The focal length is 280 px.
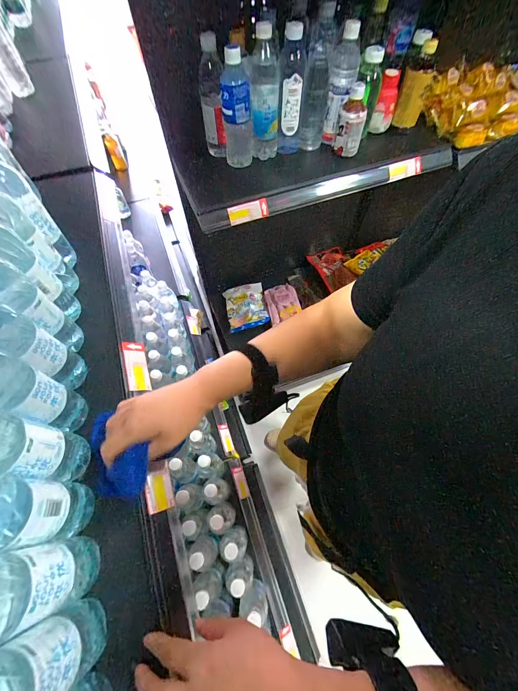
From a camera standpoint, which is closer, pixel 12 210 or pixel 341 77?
pixel 12 210

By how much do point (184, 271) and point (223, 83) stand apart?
45.99 inches

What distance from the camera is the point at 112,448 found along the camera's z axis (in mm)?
329

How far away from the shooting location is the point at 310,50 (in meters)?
0.572

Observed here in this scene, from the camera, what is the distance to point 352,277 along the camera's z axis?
120.3 centimetres

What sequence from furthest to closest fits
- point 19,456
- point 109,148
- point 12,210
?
point 109,148 > point 12,210 > point 19,456

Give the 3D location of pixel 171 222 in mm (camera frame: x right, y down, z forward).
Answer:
(-560, -782, 1813)

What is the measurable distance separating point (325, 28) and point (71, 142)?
948 mm

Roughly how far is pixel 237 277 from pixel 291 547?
1.211m

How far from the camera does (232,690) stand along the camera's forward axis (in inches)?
9.67

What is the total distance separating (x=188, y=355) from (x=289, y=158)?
0.640m

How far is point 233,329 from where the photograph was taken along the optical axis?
1.120 metres

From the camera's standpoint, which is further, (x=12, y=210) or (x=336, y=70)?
(x=336, y=70)

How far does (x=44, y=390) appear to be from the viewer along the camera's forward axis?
0.337 meters

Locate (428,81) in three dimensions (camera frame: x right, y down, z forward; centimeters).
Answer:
(39.0, -60.8, 65.6)

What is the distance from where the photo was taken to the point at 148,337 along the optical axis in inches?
34.74

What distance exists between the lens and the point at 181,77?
0.589 m

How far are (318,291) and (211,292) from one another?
1.498 feet

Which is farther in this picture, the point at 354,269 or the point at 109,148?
the point at 109,148

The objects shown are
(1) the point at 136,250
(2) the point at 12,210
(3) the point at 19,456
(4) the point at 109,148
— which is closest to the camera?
(3) the point at 19,456

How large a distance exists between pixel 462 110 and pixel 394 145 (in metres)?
0.153

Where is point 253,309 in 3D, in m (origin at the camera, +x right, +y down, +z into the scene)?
(-0.022, -0.146, 1.158)

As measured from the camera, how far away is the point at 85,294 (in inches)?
34.27
